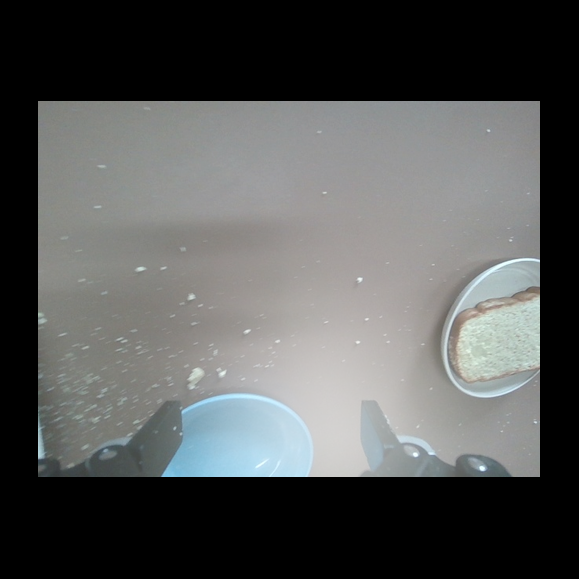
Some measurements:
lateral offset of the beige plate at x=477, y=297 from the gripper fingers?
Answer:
251mm to the right
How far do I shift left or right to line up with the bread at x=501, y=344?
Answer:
287mm to the right
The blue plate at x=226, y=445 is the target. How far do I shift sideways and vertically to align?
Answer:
69mm to the left, 140mm down
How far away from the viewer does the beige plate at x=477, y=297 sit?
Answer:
391mm
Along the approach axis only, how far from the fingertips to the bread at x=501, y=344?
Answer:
232mm
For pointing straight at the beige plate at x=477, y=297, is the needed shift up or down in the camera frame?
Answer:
up
